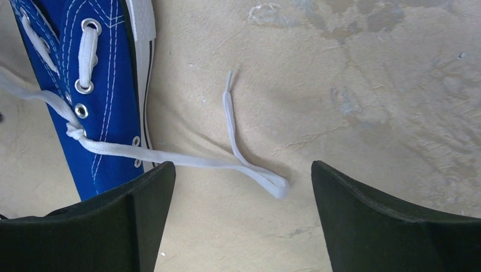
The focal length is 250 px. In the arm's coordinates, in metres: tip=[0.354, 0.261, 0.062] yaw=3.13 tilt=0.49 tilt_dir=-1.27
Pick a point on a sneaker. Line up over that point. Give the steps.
Sneaker: at (89, 37)
Going straight down, the gripper lands at: (253, 132)
Offset right in the picture ~ -0.087 m
Offset up in the picture ~ 0.072 m
Picture right, in the arm's axes = (cos(yaw), sin(yaw)) = (cos(3.13), sin(3.13)) = (-1.000, 0.012)
Picture up, in the arm's axes = (-sin(yaw), cos(yaw)) = (-0.012, -1.000)
Move = offset right * picture right + offset up * picture up = -0.087 * (-1.000, 0.012) + 0.072 * (-0.012, -1.000) = (0.086, -0.073) m
Goal = tip + move = (0.354, 0.261) + (0.086, -0.073) = (0.440, 0.188) m
Length of the move = sqrt(0.086**2 + (-0.073)**2) = 0.113 m
Lined up to begin with (within 0.02 m)? 0.113 >= 0.02, so no
